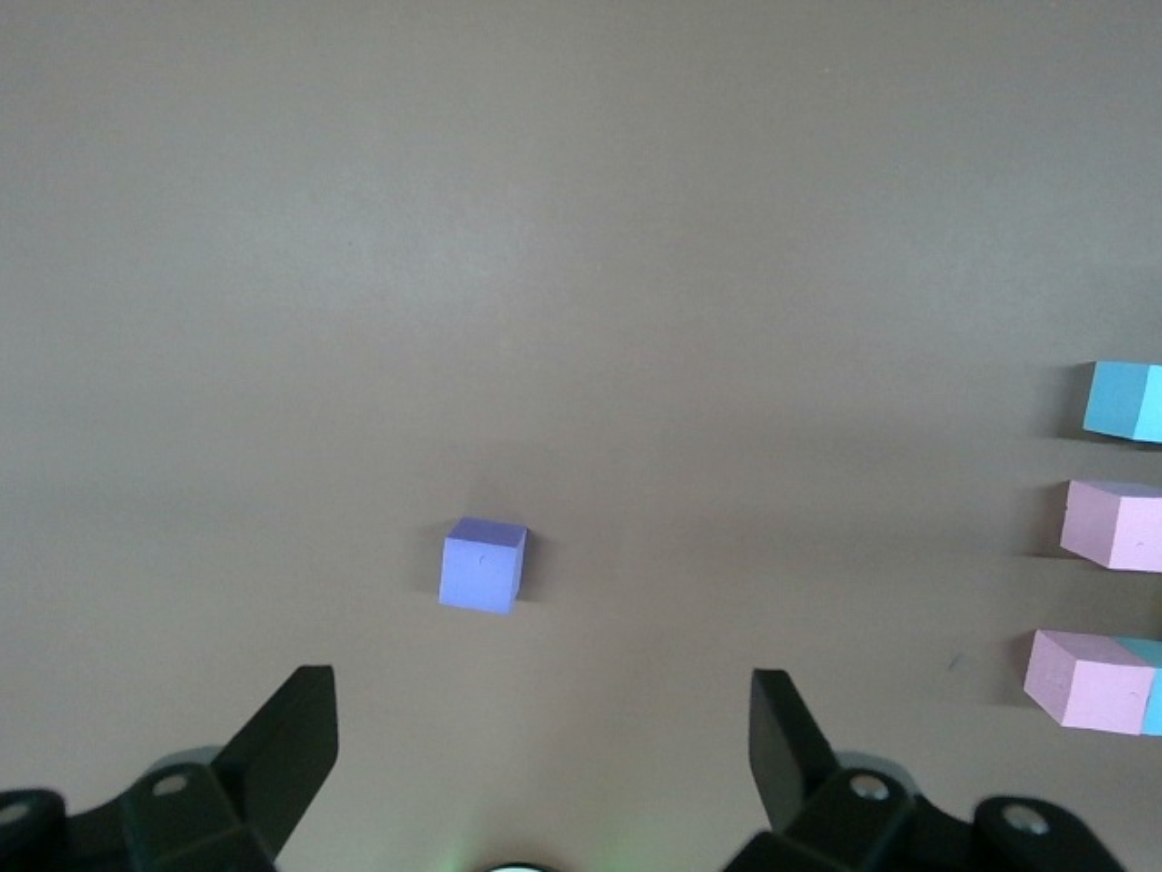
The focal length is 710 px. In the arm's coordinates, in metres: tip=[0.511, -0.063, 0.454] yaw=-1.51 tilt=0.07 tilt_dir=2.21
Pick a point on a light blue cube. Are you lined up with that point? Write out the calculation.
Light blue cube: pixel (482, 549)
Spot straight below the gripper: (605, 448)
Offset right in the image ≈ -0.102 m
Offset up in the image ≈ -0.075 m
Image right, in the arm's axes = (cos(yaw), sin(yaw)) = (cos(-1.51), sin(-1.51)) = (0.061, -0.998)
Image up, in the arm's axes = (-sin(yaw), cos(yaw)) = (0.998, 0.061)
Move = offset right * image right + offset up * image up = -0.102 * (0.061, -0.998) + (-0.075) * (0.998, 0.061) = (-0.081, 0.097) m
Target = tip + move = (0.511, -0.063) + (-0.081, 0.097) = (0.430, 0.034) m
Distance to move = sqrt((-0.081)^2 + 0.097^2) = 0.126 m
Lined up (within 0.02 m)? 0.126 >= 0.02, so no
